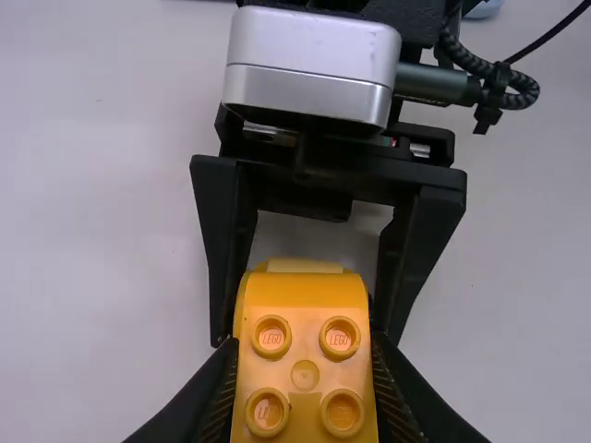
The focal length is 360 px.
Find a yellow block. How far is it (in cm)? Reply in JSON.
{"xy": [305, 387], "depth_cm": 8.0}
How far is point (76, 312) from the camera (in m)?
0.175
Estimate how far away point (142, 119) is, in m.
0.263
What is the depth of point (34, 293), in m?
0.181
